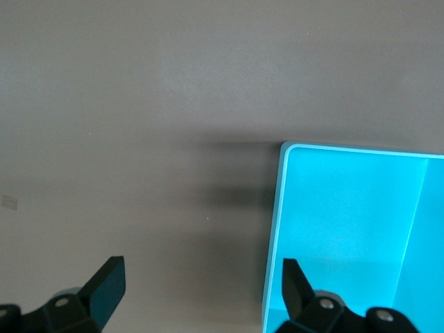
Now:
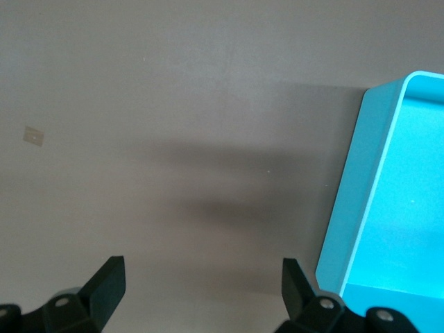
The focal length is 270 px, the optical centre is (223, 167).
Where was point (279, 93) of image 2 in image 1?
[207, 152]
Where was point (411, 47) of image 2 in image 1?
[317, 103]
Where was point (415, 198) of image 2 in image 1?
[342, 233]
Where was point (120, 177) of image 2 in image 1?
[84, 231]
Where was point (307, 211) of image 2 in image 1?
[247, 250]
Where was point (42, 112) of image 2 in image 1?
[14, 182]
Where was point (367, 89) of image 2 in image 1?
[283, 142]
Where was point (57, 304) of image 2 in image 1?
on the gripper
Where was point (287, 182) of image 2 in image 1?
[225, 226]
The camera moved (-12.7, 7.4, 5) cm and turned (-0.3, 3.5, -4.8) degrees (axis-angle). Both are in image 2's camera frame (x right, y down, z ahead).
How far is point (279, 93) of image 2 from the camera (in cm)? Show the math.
Same point in image 1: (207, 152)
Lens distortion: small
With the camera's turn undone = (207, 152) rotated by (0.3, -3.5, 4.8) degrees = (192, 149)
Shift in x = 192 - 279 = -87 px
Pixels from centre = 192 - 223 = -31 px
Depth = (focal length · move right - pixels from centre · move ahead) / shift = (270 · (-12.7) - (-31) · 5) / (-87) = (-3429 - (-155)) / (-87) = -3274 / (-87) = 37.6 cm
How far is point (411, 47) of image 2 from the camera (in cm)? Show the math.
Same point in image 1: (317, 103)
Lens distortion: small
With the camera's turn undone = (317, 103) rotated by (0.3, -3.5, 4.8) degrees = (304, 110)
Shift in x = 304 - 411 = -107 px
Pixels from centre = 304 - 223 = 81 px
Depth = (focal length · move right - pixels from centre · move ahead) / shift = (270 · (-12.7) - 81 · 5) / (-107) = (-3429 - 405) / (-107) = -3834 / (-107) = 35.8 cm
